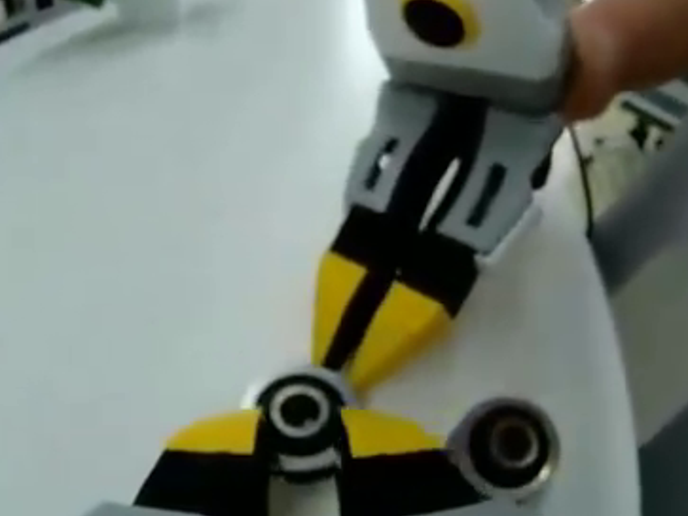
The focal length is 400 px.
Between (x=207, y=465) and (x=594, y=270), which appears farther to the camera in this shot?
(x=594, y=270)

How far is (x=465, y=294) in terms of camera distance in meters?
0.14

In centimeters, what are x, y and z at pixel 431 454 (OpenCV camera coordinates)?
(2.1, 4.6, 8.6)

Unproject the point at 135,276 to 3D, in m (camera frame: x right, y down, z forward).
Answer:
(-0.107, 0.011, 0.189)

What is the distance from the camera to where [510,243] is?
0.440ft

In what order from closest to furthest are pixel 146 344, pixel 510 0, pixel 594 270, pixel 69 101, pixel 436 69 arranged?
pixel 510 0 < pixel 436 69 < pixel 146 344 < pixel 594 270 < pixel 69 101

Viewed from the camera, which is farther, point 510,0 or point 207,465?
point 510,0

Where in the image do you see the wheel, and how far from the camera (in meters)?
(300,412), 0.122 meters

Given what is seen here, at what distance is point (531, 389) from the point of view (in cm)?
16.0

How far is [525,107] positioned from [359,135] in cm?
17.8

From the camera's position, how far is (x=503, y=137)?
141mm

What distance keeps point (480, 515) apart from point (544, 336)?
139 millimetres

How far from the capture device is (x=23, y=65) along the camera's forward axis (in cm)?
47.5

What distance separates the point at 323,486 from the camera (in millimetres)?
129

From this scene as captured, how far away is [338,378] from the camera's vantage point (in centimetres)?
13.7

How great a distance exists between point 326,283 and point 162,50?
496mm

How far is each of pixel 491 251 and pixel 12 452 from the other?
208mm

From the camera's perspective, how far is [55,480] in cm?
11.0
